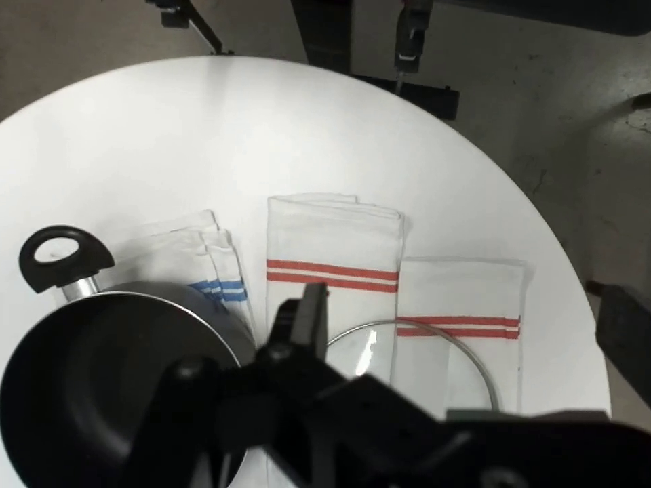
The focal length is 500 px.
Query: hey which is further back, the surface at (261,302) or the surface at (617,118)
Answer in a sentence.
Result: Out of the surface at (261,302) and the surface at (617,118), the one further from the camera is the surface at (617,118).
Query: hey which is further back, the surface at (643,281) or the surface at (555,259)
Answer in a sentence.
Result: Out of the surface at (643,281) and the surface at (555,259), the one further from the camera is the surface at (643,281).
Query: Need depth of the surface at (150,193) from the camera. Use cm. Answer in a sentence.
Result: From the viewpoint of this photo, the surface at (150,193) is 59.8 cm away.
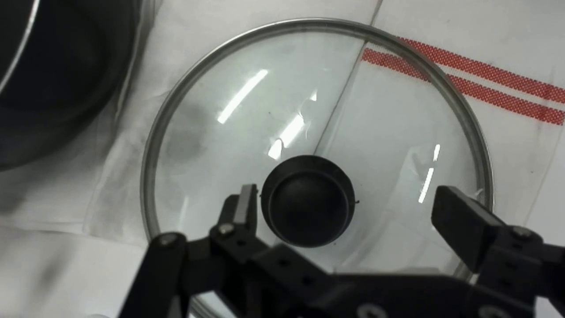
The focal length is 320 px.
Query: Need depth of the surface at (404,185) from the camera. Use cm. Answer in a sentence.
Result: From the viewpoint of this photo, the surface at (404,185) is 23.3 cm away.
